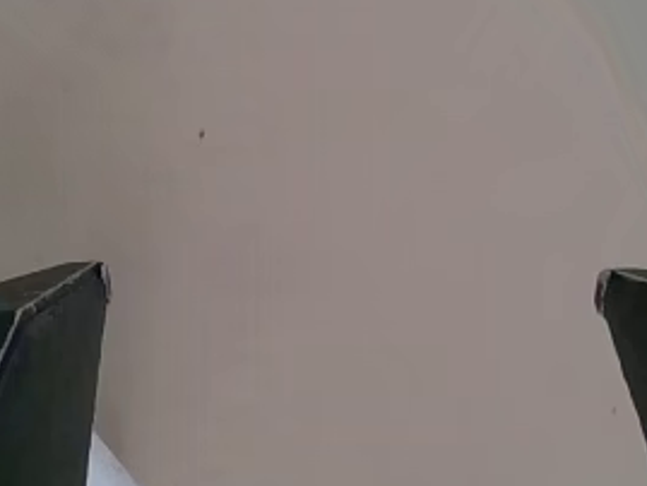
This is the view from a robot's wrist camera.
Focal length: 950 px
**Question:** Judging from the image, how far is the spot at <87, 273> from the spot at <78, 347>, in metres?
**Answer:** Best guess: 0.009 m.

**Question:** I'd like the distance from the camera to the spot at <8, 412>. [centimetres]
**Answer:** Estimated at 7.0 cm.

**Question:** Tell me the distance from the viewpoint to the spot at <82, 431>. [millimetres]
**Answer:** Around 93 mm.

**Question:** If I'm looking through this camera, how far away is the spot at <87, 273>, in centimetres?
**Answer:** The camera is 9.7 cm from the spot at <87, 273>.

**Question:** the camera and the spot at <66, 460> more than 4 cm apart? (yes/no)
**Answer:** yes

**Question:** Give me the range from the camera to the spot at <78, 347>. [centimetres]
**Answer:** It's about 9.2 cm away.

